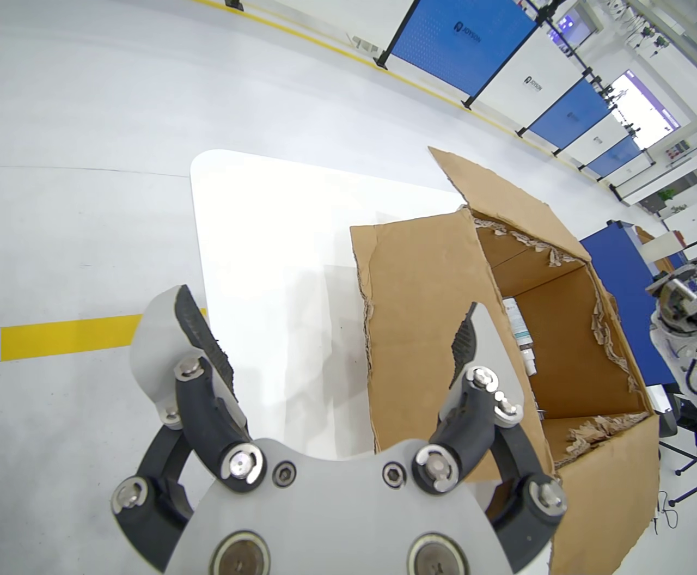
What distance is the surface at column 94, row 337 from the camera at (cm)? 73 centimetres.
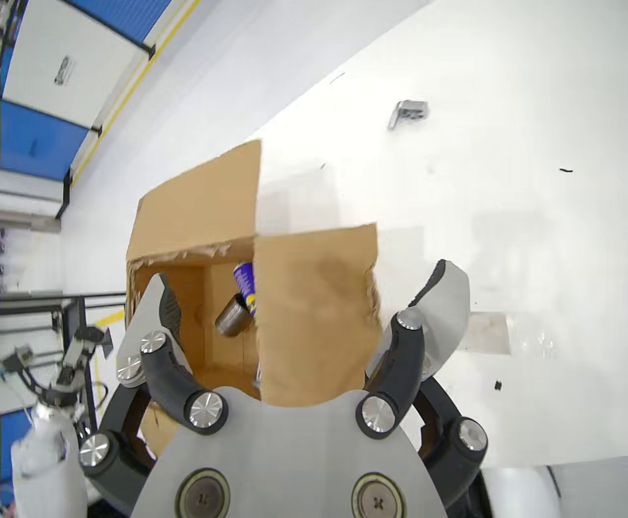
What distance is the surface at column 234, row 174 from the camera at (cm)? 27 centimetres.
